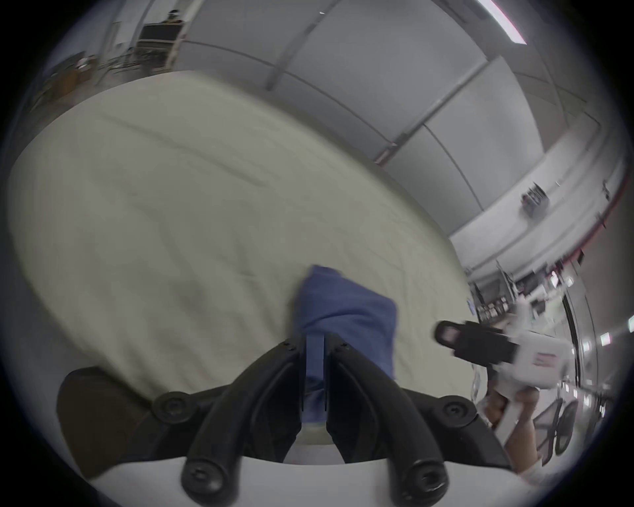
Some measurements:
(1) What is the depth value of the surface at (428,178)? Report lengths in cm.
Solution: roughly 134.1 centimeters
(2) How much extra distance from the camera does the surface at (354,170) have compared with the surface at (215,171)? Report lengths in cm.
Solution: roughly 37.7 centimeters
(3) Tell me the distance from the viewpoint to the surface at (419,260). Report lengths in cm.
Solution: roughly 58.4 centimeters
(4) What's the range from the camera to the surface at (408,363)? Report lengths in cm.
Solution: roughly 31.9 centimeters
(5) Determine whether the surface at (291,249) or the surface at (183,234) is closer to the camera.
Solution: the surface at (183,234)
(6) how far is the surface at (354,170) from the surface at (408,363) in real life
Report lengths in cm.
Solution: roughly 64.1 centimeters
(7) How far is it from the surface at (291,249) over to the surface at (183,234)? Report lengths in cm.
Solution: roughly 16.2 centimeters
